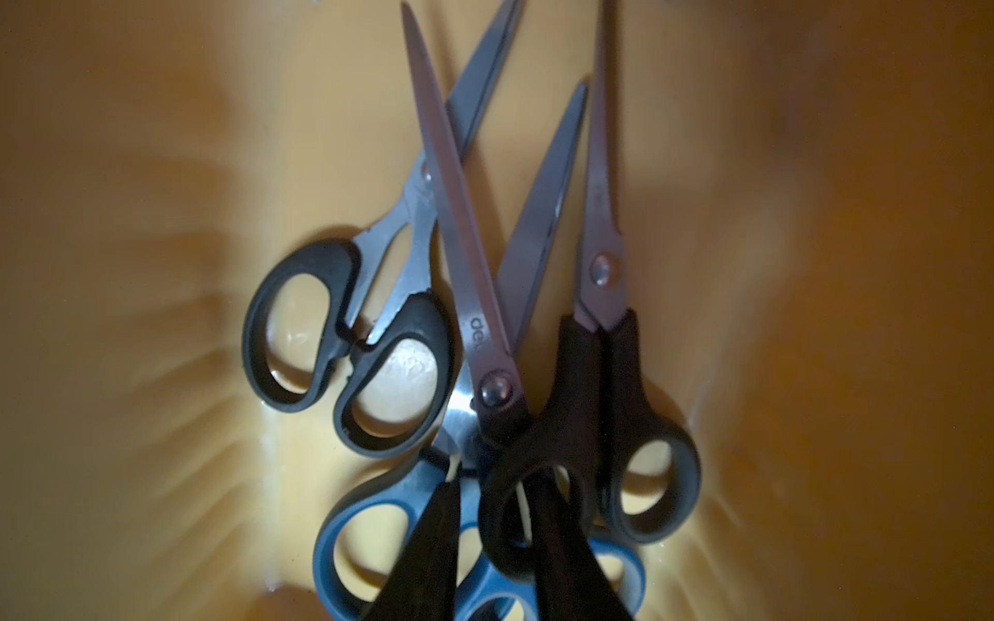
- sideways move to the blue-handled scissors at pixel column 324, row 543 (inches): 2.1 to the left
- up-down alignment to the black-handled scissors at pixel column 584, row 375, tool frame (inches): 1.4 up
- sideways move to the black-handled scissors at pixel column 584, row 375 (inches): 0.9 to the right
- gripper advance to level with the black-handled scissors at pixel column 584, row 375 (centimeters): 0.7
